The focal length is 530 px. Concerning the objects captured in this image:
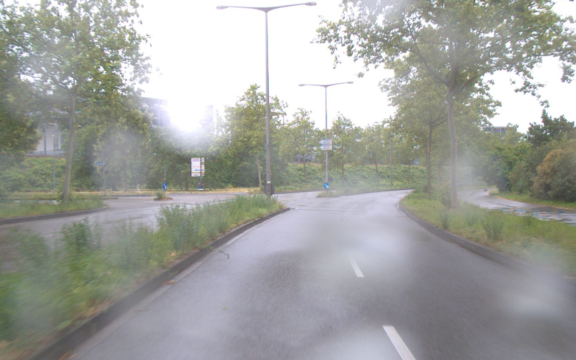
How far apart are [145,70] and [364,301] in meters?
23.7

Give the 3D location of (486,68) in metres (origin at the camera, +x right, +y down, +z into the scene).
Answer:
(8.79, -4.74, 23.25)

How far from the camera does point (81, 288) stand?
530 centimetres

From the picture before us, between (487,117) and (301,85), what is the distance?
19.4 meters

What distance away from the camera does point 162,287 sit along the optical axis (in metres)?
7.63

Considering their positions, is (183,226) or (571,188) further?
(571,188)

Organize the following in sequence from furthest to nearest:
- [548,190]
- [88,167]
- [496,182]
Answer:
[88,167], [496,182], [548,190]

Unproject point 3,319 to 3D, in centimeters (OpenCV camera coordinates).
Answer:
(-259, 121, 483)

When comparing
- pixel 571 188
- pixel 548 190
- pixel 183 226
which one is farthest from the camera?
pixel 548 190

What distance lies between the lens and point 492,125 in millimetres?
35012

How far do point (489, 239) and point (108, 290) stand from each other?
1000 cm

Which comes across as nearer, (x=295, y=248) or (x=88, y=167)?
(x=295, y=248)

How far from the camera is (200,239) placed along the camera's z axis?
1067cm

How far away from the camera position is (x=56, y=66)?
74.2 feet

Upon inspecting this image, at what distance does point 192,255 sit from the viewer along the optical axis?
9940 mm

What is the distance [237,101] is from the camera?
57448 mm

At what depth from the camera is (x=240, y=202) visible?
18745 mm

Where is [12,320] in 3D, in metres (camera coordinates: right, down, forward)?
(-2.22, 1.08, 4.29)

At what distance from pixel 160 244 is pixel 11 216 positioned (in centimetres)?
1189

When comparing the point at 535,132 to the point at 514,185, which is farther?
the point at 535,132

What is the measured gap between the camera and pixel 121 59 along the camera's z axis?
1092 inches

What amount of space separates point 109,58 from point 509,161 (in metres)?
35.5

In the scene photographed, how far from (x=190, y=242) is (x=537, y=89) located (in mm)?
17464
